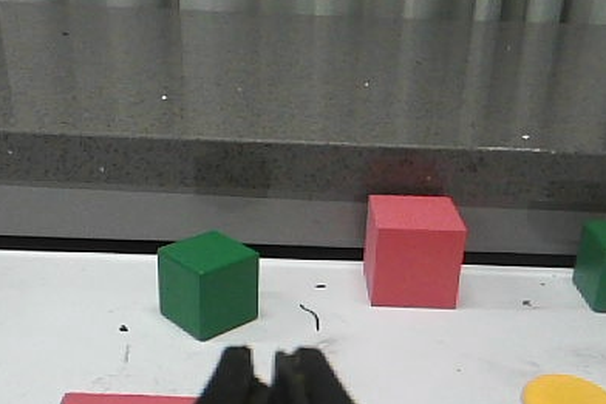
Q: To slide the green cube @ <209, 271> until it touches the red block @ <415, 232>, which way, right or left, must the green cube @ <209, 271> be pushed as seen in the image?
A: right
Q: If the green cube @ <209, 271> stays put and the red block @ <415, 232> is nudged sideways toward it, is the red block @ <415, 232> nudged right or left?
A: left
